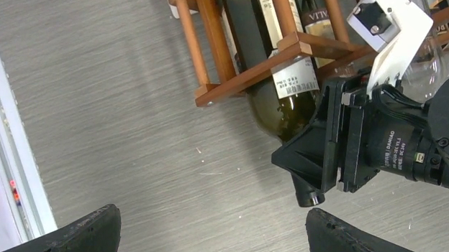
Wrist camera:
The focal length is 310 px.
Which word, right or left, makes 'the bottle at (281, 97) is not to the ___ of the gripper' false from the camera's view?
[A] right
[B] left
A
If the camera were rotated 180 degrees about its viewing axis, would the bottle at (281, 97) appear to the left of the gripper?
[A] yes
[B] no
A
